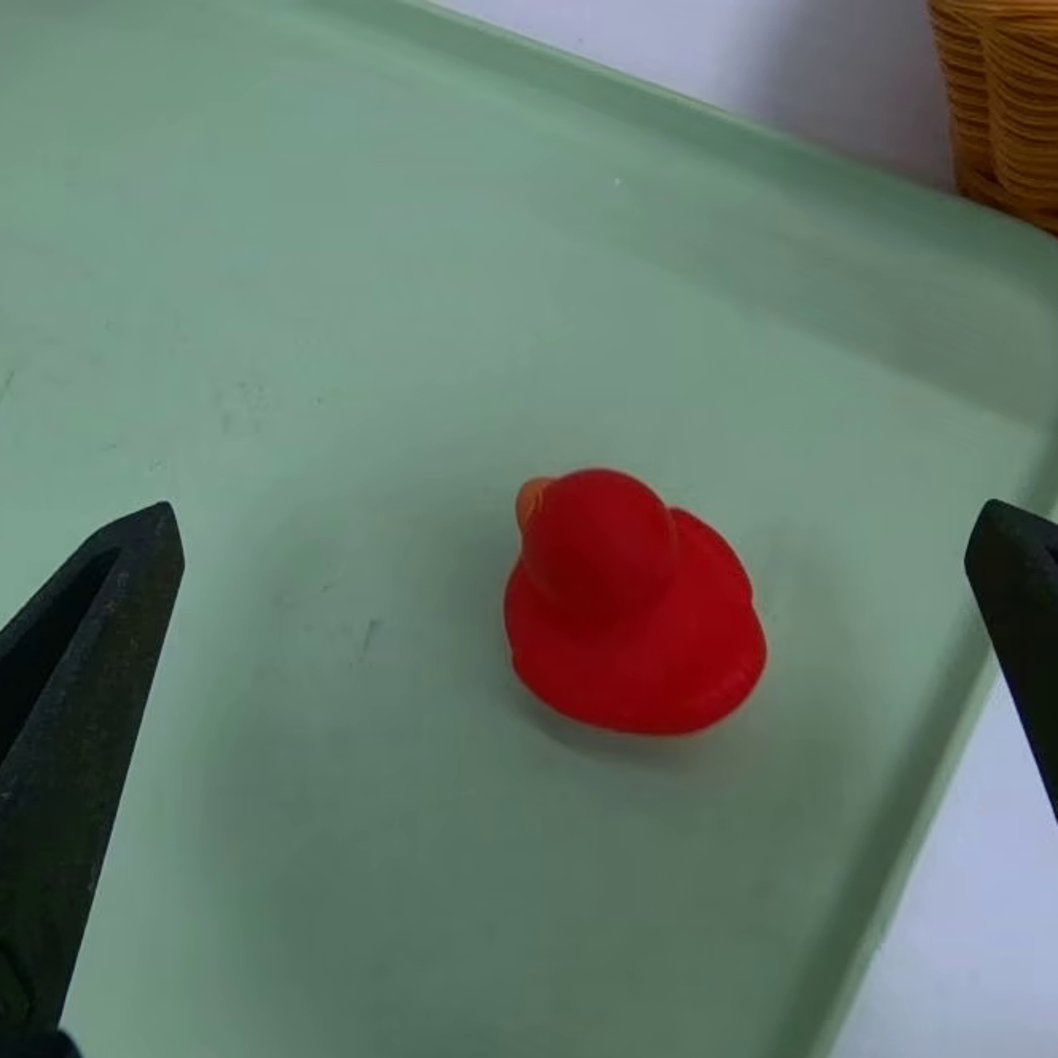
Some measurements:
[INFO] object width the red rubber duck: 1.8 in
[INFO] camera depth of the red rubber duck: 7.0 in
